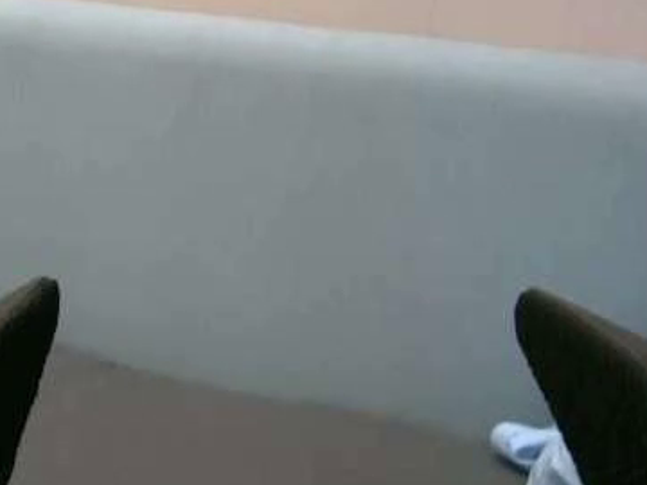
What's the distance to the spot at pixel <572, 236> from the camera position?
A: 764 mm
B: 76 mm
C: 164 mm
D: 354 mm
A
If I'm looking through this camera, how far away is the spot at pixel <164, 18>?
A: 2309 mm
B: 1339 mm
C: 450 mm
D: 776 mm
D
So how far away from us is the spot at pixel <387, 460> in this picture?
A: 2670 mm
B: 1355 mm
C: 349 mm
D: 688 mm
D
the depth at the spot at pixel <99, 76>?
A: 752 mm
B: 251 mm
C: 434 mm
A
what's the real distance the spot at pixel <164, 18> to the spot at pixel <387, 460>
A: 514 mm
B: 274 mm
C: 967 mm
A
